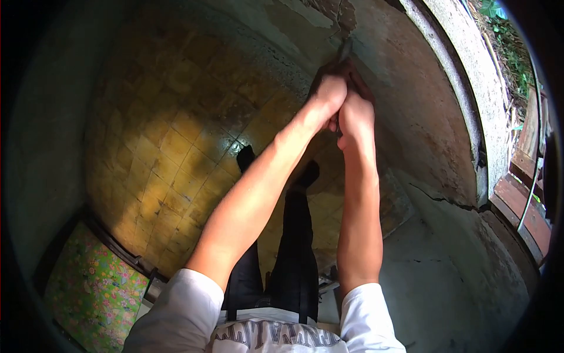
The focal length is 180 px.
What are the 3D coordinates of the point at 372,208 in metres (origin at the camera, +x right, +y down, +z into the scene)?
(0.136, 0.046, 0.247)

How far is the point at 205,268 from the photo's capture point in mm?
206

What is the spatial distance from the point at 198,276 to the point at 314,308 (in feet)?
1.539

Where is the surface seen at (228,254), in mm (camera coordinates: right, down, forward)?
(-75, 107, 230)

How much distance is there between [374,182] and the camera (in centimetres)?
23.8

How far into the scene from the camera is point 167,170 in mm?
1056

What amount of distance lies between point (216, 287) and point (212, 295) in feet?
0.045

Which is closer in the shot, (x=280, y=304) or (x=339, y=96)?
(x=339, y=96)

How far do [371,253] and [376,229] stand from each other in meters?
0.042

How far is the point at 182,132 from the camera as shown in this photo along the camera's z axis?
0.941m

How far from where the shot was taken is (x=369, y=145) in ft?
0.743

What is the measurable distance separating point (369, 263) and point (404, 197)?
48.75 inches

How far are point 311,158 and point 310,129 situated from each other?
2.870 ft

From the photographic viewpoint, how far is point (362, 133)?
22.2 cm

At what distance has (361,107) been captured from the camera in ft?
0.709

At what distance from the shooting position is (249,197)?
9.23 inches

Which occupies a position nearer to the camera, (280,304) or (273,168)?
(273,168)

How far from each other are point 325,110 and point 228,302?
50.6cm

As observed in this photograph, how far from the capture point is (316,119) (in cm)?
23.3

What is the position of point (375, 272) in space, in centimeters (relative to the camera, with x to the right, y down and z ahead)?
(16.7, 16.9, 25.9)
